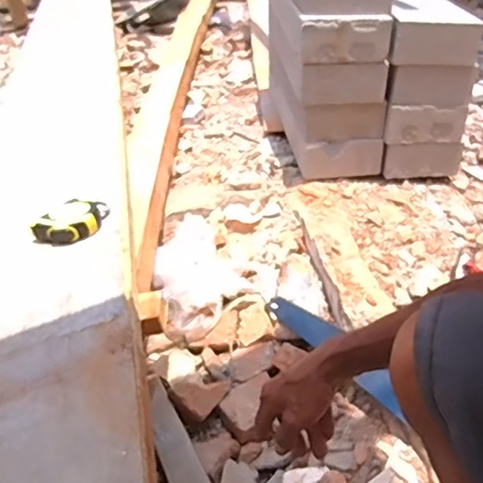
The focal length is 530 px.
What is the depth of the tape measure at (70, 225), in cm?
93.6
